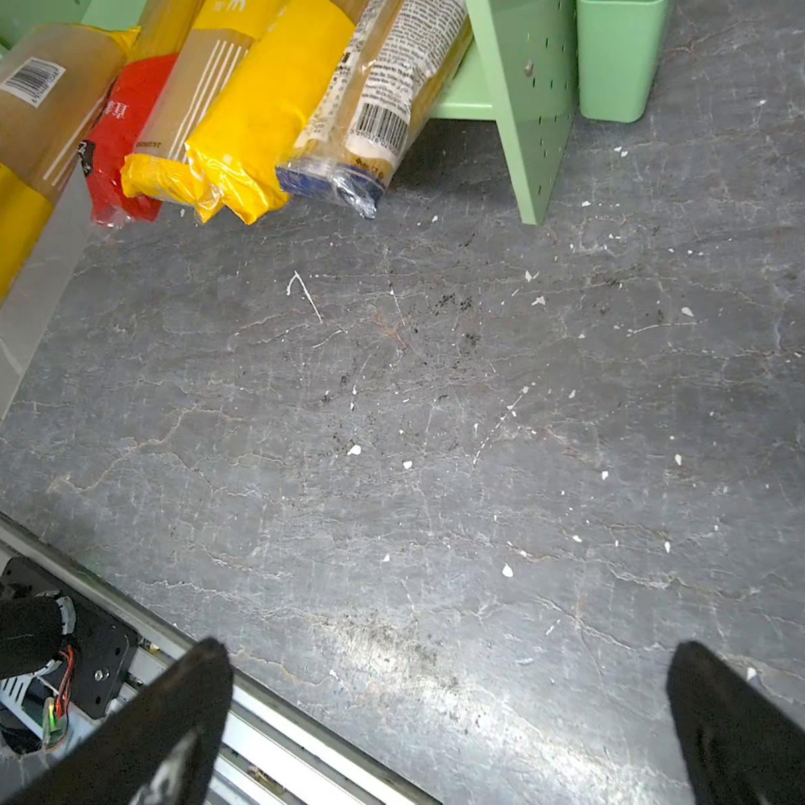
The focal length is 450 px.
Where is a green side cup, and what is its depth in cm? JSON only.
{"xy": [616, 102], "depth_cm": 36.7}
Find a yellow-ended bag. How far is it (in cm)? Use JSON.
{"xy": [240, 141], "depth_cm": 28.5}
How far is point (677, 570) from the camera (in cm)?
30.1
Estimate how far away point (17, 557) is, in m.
0.468
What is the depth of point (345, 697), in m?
0.345
